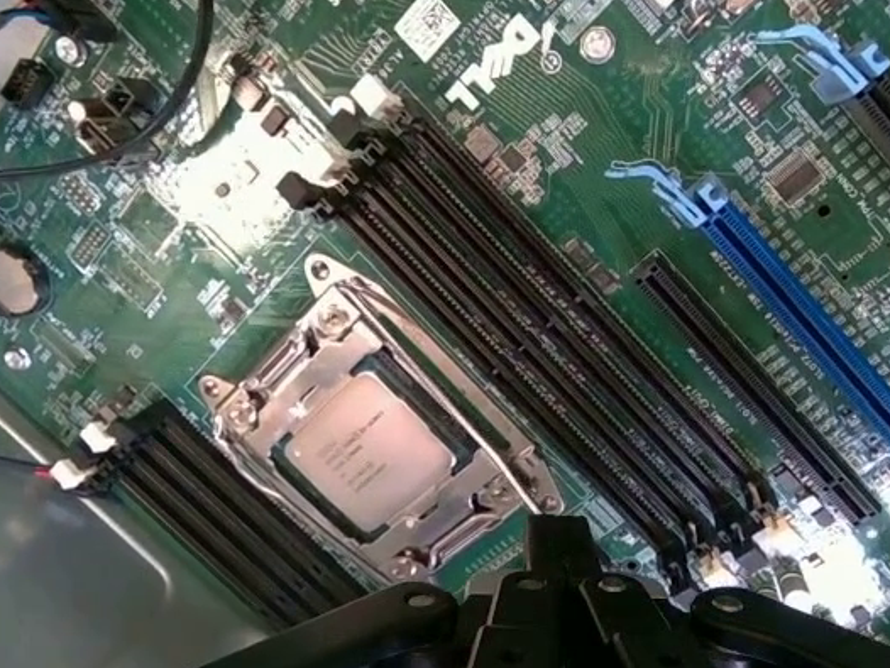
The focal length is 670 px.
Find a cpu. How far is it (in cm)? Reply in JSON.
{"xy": [366, 455], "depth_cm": 19.9}
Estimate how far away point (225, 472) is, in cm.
21.6
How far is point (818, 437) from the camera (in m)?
0.175
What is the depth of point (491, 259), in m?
0.175
